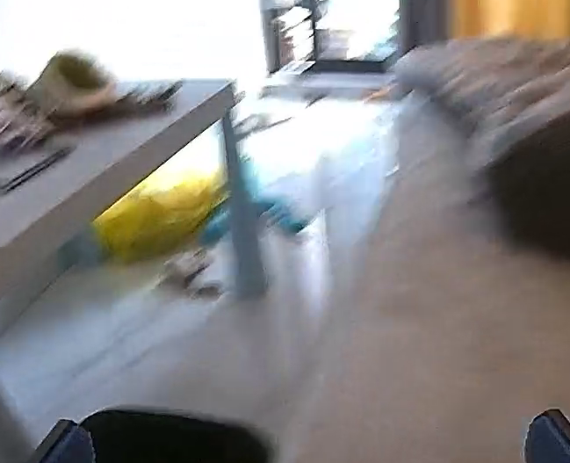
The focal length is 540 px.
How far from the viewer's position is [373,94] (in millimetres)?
2256

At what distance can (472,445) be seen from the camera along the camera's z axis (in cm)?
25.1

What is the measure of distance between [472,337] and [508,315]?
0.119 ft

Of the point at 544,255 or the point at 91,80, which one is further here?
the point at 91,80

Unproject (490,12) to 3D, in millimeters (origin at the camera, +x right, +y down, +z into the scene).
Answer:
(729, -799, 1737)

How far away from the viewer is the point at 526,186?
0.38 meters

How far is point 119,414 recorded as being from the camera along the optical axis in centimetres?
51.3

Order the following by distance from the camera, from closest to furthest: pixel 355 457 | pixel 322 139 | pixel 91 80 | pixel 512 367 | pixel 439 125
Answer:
1. pixel 355 457
2. pixel 512 367
3. pixel 439 125
4. pixel 91 80
5. pixel 322 139

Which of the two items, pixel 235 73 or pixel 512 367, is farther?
pixel 235 73

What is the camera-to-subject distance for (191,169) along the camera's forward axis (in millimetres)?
1442

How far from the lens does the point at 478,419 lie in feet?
0.87

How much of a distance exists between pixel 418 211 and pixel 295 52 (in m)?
2.18

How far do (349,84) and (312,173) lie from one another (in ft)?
2.78

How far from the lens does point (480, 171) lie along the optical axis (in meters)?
0.42

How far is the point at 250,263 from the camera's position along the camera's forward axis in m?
1.12

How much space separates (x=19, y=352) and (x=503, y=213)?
1012 millimetres

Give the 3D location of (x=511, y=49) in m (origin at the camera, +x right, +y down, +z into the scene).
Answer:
(0.404, -0.334, 0.876)

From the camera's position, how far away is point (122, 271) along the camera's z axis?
126.9 cm

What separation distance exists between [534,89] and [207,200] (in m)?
0.99

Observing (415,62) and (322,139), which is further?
(322,139)

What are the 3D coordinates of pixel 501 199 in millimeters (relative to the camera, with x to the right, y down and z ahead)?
(173, -27, 409)

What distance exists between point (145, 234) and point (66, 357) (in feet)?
1.27

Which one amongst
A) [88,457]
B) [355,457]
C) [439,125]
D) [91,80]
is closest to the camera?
[88,457]
